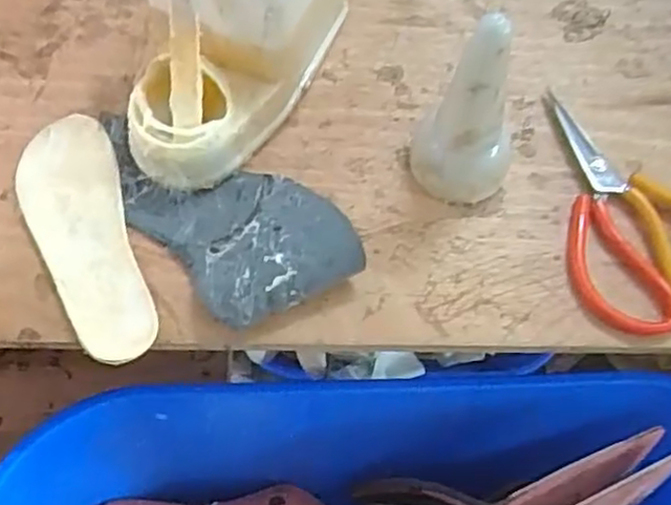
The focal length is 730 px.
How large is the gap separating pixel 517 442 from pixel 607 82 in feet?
0.958

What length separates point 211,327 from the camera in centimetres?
46.8

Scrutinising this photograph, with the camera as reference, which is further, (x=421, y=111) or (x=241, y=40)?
(x=421, y=111)

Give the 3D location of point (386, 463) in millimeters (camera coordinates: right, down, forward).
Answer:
(42, 175, 604)

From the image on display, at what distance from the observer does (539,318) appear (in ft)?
1.566

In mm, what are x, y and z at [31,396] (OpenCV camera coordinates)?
(-300, 142, 718)

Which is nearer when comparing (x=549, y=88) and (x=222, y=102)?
(x=222, y=102)

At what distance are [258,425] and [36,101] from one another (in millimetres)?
300

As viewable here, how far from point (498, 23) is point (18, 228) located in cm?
33.9

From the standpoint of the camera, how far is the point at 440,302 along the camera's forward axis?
480 mm

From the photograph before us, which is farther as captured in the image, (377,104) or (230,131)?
(377,104)

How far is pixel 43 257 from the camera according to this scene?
48.6 cm

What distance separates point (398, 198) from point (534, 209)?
9.5 cm

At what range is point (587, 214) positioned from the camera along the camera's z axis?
0.508 m

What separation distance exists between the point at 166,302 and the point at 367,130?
0.193 meters

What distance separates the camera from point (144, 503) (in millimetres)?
599

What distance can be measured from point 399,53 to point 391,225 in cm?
15.1

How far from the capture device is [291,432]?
1.899ft

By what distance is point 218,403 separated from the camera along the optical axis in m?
0.549

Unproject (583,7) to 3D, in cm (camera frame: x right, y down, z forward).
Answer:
(20.1, -19.8, 59.2)

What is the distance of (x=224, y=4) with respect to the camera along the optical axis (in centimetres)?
45.8
